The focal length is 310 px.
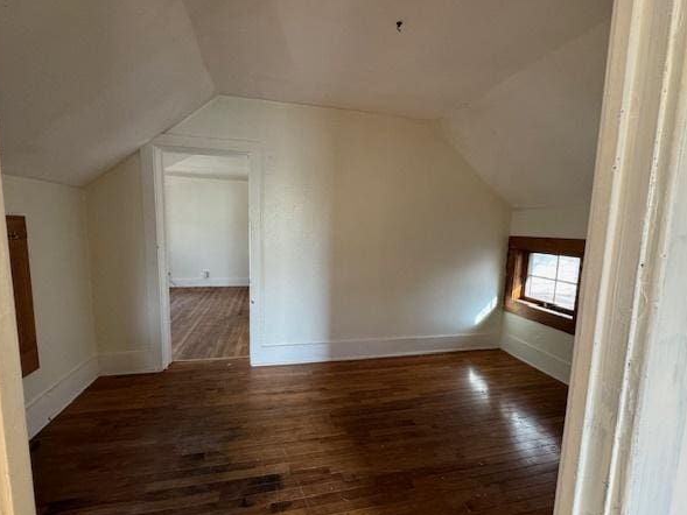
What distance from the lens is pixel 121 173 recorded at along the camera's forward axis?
240 cm

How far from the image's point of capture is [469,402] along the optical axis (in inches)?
91.9

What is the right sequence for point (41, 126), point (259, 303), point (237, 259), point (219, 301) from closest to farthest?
point (41, 126) < point (259, 303) < point (219, 301) < point (237, 259)

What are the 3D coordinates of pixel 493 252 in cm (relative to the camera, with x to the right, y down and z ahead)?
(156, -5, 324)

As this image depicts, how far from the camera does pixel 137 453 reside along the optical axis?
5.63 ft

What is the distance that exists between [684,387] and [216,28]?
2.13 m

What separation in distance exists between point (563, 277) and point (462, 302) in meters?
0.90

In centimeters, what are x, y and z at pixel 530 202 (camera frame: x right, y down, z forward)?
(174, -52, 293)

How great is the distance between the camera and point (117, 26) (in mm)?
1261

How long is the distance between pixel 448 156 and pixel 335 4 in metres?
1.88

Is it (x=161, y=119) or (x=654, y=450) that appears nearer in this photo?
(x=654, y=450)

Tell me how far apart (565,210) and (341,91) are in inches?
83.3

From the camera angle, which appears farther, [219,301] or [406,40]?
[219,301]

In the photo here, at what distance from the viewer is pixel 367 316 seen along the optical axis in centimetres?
299

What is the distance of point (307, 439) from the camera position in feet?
6.16

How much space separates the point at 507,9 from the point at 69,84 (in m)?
1.95

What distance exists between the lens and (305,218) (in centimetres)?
274

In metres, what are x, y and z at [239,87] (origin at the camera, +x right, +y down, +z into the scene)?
(-0.78, -1.27, 2.33)

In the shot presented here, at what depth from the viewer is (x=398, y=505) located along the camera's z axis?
4.81ft

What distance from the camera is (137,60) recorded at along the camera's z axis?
1500 millimetres

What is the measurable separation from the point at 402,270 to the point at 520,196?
1301 millimetres

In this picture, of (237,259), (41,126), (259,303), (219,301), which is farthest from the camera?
(237,259)

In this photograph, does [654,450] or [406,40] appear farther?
[406,40]
